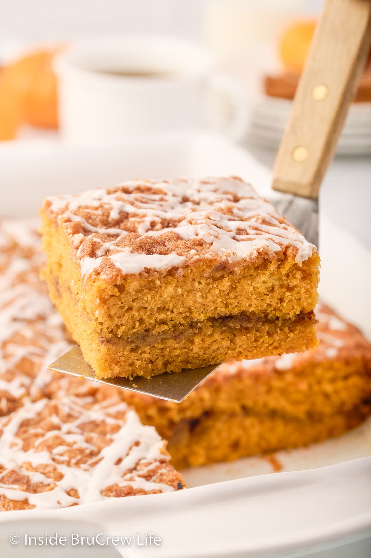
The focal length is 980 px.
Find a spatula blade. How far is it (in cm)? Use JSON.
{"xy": [138, 385], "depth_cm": 33.5}
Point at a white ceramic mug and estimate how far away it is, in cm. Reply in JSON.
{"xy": [142, 88], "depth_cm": 55.1}
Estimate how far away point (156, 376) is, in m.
0.341
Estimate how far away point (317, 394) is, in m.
0.444
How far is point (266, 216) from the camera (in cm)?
34.9
